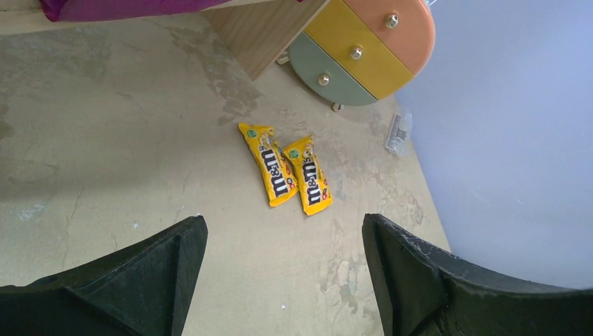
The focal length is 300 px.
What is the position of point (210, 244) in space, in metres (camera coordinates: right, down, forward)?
(-0.111, 0.090, 0.365)

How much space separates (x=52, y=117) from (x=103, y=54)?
0.107 metres

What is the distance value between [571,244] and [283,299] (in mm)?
593

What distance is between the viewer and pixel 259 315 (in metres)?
0.372

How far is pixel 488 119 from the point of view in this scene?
27.72 inches

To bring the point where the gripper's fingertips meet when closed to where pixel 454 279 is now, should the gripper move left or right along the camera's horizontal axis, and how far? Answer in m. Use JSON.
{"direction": "right", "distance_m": 0.043}

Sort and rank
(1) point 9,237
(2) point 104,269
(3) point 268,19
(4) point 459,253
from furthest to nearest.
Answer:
(4) point 459,253 > (3) point 268,19 > (1) point 9,237 > (2) point 104,269

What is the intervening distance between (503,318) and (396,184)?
0.667 metres

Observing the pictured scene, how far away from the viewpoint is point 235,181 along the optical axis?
0.421 m

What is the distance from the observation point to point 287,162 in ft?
1.573

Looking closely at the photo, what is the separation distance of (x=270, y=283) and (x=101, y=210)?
21.9cm

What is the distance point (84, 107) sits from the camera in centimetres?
33.2

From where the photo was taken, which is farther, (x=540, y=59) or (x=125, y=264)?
(x=540, y=59)

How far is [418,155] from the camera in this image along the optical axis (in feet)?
2.749

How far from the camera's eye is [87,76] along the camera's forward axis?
34.5 cm

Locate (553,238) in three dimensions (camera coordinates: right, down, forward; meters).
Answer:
(0.521, 0.139, 0.612)

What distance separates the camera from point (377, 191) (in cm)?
63.4

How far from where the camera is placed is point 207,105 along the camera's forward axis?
17.22 inches

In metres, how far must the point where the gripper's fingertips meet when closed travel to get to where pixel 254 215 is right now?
0.281

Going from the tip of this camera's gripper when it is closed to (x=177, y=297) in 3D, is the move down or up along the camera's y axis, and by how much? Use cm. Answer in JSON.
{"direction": "down", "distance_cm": 2.3}

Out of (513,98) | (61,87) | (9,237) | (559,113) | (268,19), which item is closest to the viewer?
(9,237)

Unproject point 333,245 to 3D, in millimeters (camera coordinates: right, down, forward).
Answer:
(53, 122, 494)

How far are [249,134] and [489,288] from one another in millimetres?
411

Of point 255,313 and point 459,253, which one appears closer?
point 255,313

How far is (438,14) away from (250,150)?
0.684 metres

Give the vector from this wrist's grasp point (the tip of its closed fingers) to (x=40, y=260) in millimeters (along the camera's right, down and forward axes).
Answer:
(-224, 55, 115)
